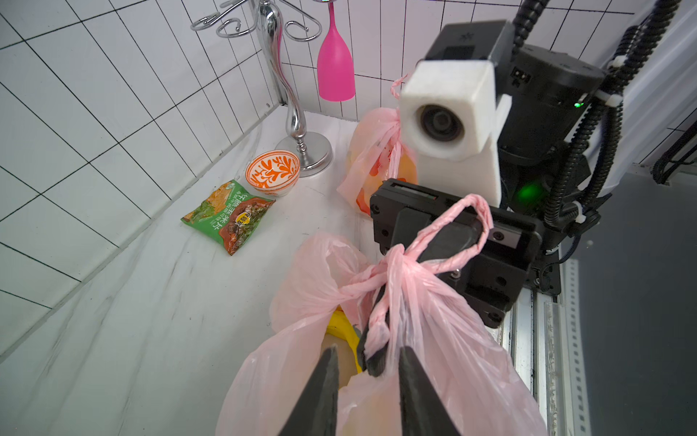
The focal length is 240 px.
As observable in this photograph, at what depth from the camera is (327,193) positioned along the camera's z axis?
0.548 metres

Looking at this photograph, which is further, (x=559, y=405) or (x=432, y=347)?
(x=559, y=405)

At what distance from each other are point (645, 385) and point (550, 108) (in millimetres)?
414

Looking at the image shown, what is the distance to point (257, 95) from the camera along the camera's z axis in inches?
29.01

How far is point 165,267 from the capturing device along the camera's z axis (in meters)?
0.448

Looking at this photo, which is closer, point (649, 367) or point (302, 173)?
point (649, 367)

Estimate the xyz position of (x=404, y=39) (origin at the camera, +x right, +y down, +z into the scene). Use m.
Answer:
(0.103, -0.397, 0.578)

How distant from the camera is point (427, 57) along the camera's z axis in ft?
0.318

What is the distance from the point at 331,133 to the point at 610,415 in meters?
0.705

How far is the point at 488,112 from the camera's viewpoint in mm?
95

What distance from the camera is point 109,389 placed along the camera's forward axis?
340 millimetres

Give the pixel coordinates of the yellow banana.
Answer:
(341,328)

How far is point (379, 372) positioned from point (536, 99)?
0.180m

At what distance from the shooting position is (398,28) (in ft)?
1.859

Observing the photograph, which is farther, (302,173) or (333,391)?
(302,173)

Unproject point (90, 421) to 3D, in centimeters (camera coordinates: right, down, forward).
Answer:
(-35.4, 24.7, 32.0)

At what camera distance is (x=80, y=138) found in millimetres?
429

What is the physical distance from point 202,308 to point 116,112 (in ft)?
1.272

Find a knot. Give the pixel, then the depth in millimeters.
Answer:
[390,270], 113 millimeters
